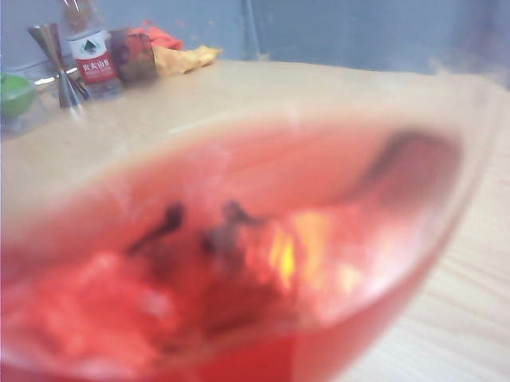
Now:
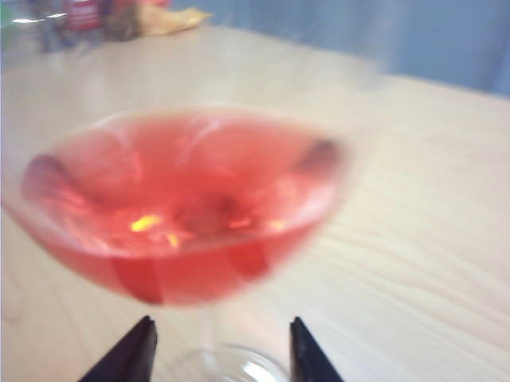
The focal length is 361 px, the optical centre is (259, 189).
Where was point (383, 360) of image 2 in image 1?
out of view
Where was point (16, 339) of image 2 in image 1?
out of view
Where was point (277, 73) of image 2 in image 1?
[292, 100]
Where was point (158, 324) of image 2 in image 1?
out of view
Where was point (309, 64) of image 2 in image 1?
[324, 86]
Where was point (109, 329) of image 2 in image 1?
out of view
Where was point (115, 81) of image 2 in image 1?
[136, 128]
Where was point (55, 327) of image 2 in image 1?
out of view
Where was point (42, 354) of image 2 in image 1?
out of view
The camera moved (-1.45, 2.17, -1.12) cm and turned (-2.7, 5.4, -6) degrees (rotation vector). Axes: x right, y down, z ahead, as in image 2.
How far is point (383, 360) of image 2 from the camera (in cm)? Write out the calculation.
Same point in image 1: out of view, so can't triangulate
Estimated depth ~ 18.4 cm
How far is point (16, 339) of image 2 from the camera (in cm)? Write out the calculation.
Same point in image 1: out of view, so can't triangulate
Estimated depth ~ 19.6 cm
